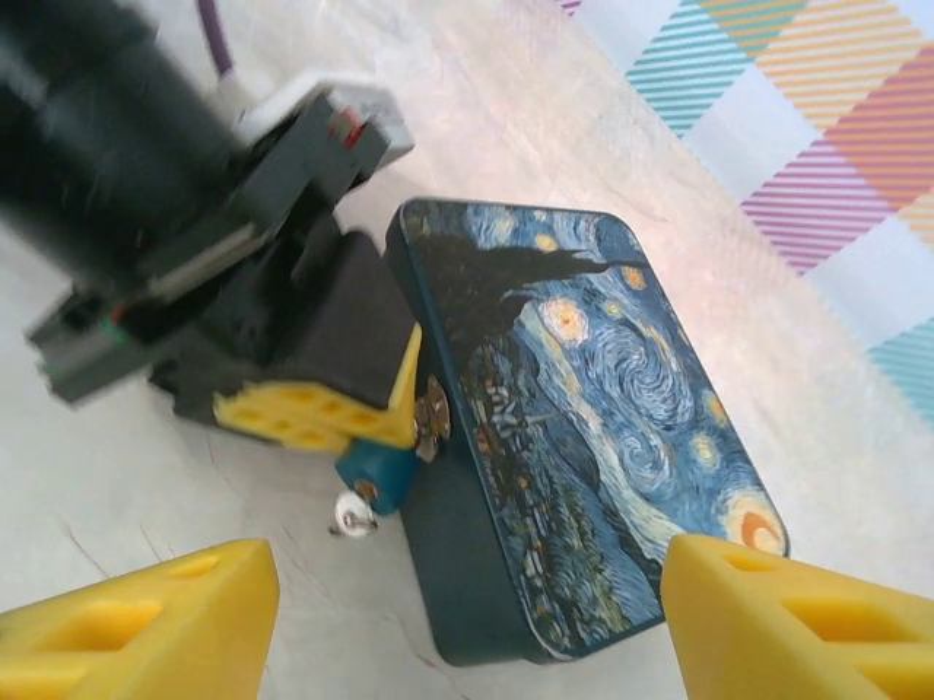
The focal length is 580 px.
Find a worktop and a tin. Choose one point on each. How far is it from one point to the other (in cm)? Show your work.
Worktop: pixel (175, 496), depth ~ 20.9 cm
Tin: pixel (584, 438), depth ~ 20.7 cm
Difference in the image plane ~ 15.1 cm
Depth difference = 20.9 - 20.7 = 0.2 cm
Distance = sqrt(difference in the image plane**2 + depth difference**2) = sqrt(15.1**2 + 0.2**2) = 15.1 cm
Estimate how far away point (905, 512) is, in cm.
39.9
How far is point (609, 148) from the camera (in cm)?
47.2
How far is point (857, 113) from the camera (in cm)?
45.8
